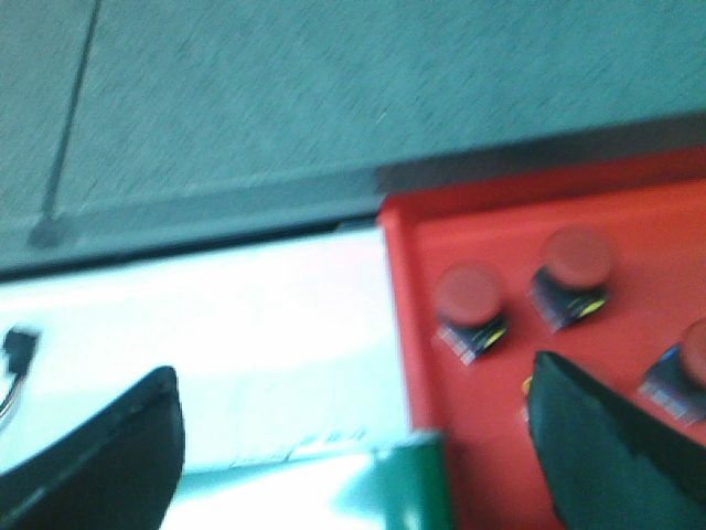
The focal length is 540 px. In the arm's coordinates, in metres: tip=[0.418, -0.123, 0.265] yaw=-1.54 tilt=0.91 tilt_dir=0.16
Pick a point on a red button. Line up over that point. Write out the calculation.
Red button: at (469, 293)
Spot straight below the gripper: (424, 500)
Error right in the picture ≈ 0.034 m
Error up in the picture ≈ 0.101 m
Picture right, in the arm's axes = (cos(yaw), sin(yaw)) = (cos(-1.54), sin(-1.54)) = (0.031, -1.000)
Picture up, in the arm's axes = (-sin(yaw), cos(yaw)) = (1.000, 0.031)
Move = error right * picture right + error up * picture up = 0.034 * (0.031, -1.000) + 0.101 * (1.000, 0.031) = (0.102, -0.031) m
Goal = tip + move = (0.418, -0.123) + (0.102, -0.031) = (0.520, -0.154) m
Distance to move = sqrt(0.102^2 + (-0.031)^2) = 0.107 m
Already lined up (within 0.02 m)? 0.107 >= 0.02, so no
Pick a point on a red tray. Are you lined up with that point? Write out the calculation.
Red tray: at (648, 201)
Spot straight below the gripper: (424, 500)
Error right in the picture ≈ 0.169 m
Error up in the picture ≈ 0.195 m
Picture right, in the arm's axes = (cos(yaw), sin(yaw)) = (cos(-1.54), sin(-1.54)) = (0.031, -1.000)
Picture up, in the arm's axes = (-sin(yaw), cos(yaw)) = (1.000, 0.031)
Move = error right * picture right + error up * picture up = 0.169 * (0.031, -1.000) + 0.195 * (1.000, 0.031) = (0.200, -0.163) m
Goal = tip + move = (0.418, -0.123) + (0.200, -0.163) = (0.618, -0.286) m
Distance to move = sqrt(0.200^2 + (-0.163)^2) = 0.258 m
Lined up (within 0.02 m)? 0.258 >= 0.02, so no
